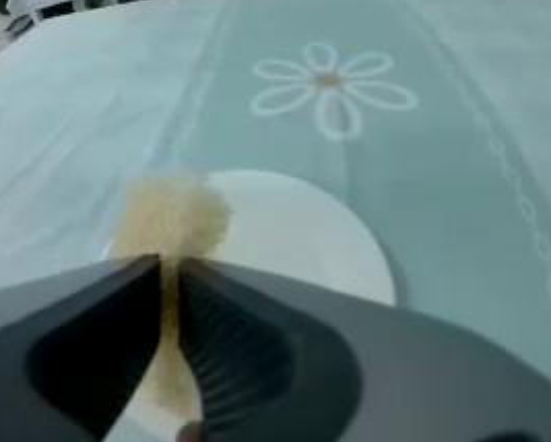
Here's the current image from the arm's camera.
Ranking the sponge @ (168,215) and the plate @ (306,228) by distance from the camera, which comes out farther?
The plate
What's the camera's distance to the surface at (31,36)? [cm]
42.9 centimetres
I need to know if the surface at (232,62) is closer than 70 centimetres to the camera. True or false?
True
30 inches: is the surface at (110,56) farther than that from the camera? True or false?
False
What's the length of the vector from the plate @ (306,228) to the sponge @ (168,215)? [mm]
93 millimetres
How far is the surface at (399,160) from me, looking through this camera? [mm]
224 millimetres
